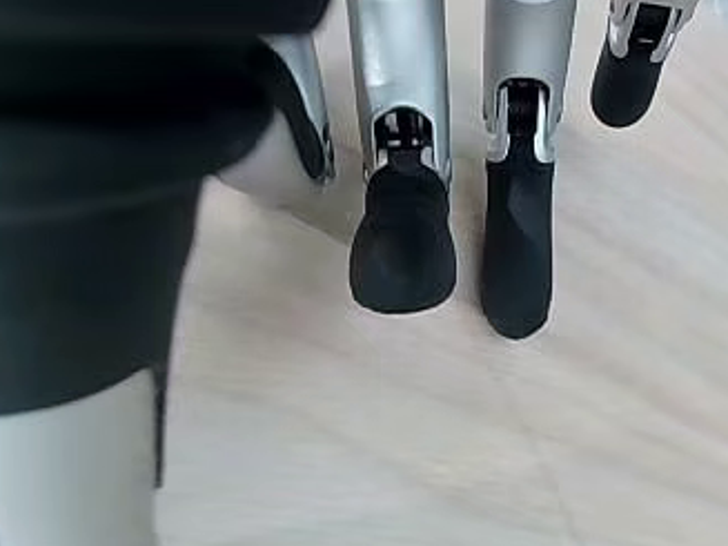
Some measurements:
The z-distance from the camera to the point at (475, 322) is 149 mm.
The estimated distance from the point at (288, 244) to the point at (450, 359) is 46 mm.
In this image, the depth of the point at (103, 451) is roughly 63 mm.
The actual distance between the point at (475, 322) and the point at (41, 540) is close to 101 mm.
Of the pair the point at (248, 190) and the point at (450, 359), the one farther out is the point at (450, 359).
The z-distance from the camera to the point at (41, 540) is 65 mm.
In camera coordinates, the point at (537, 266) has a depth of 143 mm.
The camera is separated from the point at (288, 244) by 138 mm.
